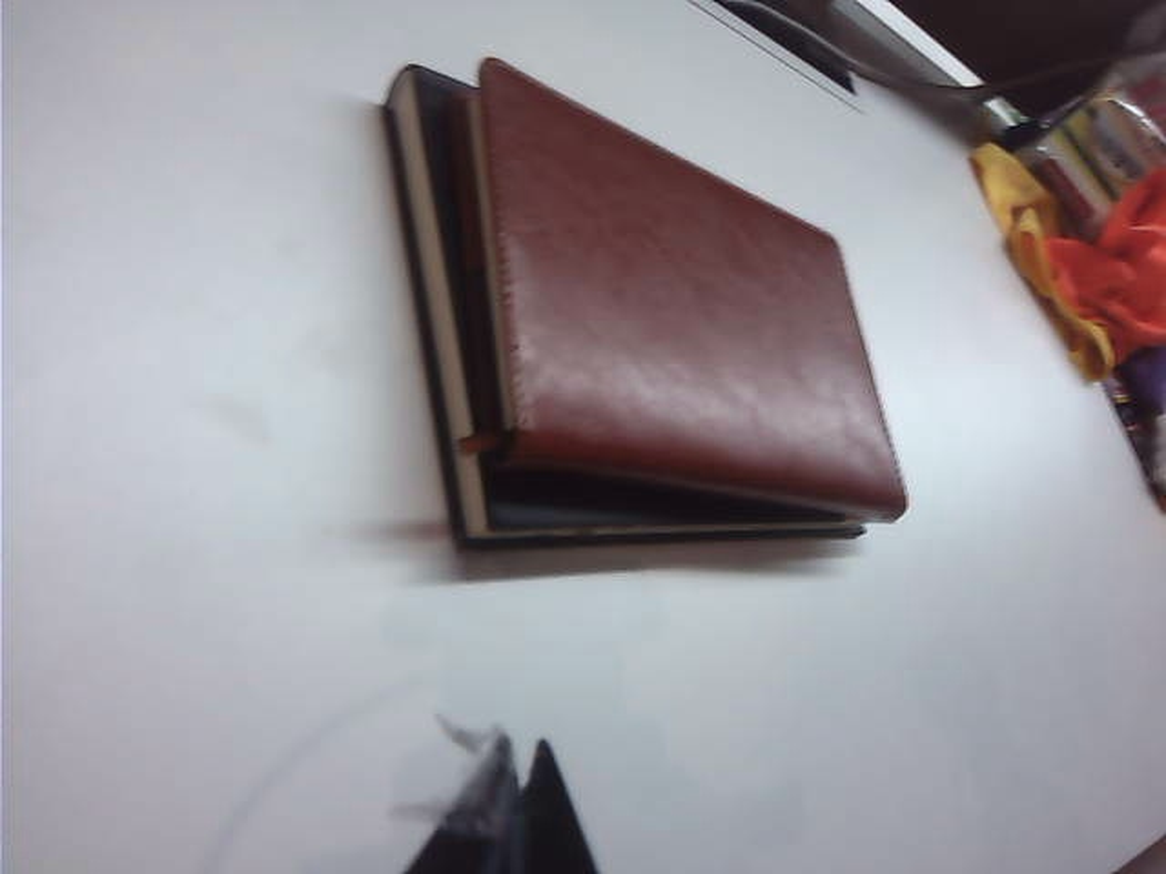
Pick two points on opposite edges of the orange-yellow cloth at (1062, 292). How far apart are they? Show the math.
Actual size ≈ 24.5 cm
Edge pixels: (994, 144), (1101, 377)
Apparent size = sqrt((1101 - 994)^2 + (377 - 144)^2) = 256 px
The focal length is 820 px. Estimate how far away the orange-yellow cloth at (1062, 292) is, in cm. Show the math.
Distance from the camera = focal length * actual size / apparent size = 820 * 24.5 / 256 = 78.5 cm
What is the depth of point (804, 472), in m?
0.33
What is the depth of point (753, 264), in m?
0.36
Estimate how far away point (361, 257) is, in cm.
27.7
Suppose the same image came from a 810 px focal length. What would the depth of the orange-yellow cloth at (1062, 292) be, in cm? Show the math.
Distance from the camera = focal length * actual size / apparent size = 810 * 24.5 / 256 = 77.5 cm
